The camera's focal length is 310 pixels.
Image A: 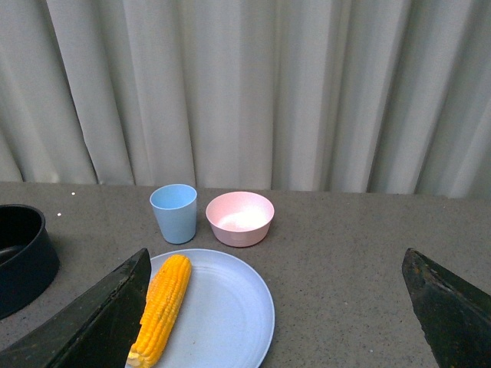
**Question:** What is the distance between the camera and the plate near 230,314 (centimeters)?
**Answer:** 40

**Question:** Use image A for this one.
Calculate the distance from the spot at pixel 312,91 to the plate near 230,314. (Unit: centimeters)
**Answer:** 42

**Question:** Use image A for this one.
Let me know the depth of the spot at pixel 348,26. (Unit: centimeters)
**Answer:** 54

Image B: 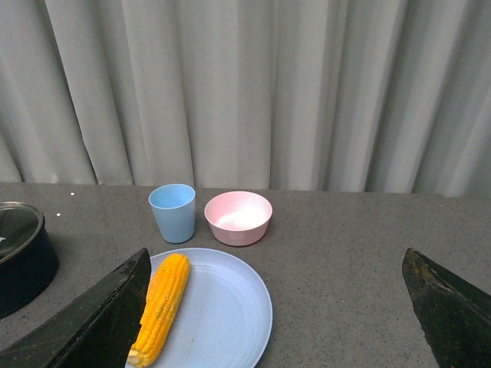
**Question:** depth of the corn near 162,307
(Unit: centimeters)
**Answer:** 36

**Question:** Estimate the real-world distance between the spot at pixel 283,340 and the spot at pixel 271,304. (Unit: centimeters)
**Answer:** 6

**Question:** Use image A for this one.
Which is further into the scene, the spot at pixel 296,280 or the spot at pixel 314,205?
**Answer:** spot at pixel 314,205

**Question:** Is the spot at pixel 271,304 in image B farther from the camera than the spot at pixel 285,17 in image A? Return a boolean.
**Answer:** False

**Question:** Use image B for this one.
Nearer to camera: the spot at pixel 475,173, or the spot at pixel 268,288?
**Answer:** spot at pixel 268,288

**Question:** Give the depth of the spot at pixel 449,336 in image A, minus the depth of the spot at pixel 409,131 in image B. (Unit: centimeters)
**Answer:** -54

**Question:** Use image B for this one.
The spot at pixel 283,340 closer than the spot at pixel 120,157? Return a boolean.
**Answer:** True

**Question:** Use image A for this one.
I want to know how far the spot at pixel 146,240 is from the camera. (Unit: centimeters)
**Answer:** 54

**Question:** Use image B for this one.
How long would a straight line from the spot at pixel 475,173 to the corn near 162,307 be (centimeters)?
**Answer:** 67

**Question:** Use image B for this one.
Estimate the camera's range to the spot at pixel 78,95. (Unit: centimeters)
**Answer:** 58

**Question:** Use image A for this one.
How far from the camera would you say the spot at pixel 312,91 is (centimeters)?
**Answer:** 58

